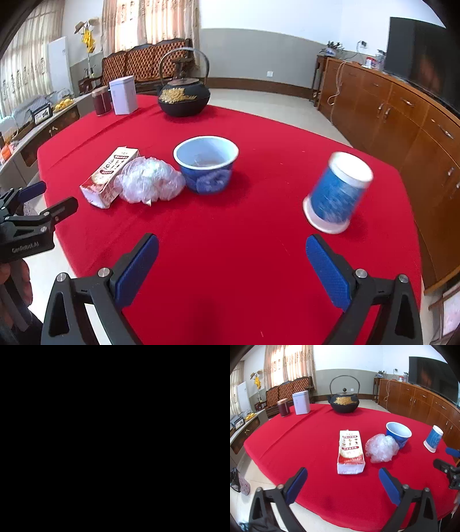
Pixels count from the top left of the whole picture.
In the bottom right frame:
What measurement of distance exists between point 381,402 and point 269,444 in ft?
7.533

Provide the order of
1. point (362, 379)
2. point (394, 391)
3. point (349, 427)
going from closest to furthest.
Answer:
1. point (349, 427)
2. point (394, 391)
3. point (362, 379)

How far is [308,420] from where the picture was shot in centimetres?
36.3

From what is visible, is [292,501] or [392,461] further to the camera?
[392,461]

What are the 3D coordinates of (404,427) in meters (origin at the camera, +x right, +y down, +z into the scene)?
(0.193, -0.049, 0.224)

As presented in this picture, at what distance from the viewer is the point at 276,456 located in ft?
0.666

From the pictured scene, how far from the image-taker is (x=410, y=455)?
0.197 meters

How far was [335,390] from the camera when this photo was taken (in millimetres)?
2193

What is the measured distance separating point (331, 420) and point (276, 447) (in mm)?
238

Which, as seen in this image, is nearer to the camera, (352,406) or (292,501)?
(292,501)

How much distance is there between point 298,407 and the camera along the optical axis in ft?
1.320

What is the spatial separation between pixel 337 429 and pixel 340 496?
220 mm

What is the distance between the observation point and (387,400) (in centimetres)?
164.5

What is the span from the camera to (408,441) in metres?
0.245

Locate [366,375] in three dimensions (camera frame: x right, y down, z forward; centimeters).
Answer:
(69.7, -196.9, 192.0)

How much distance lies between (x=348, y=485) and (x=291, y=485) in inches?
4.39

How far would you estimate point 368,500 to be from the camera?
127 mm
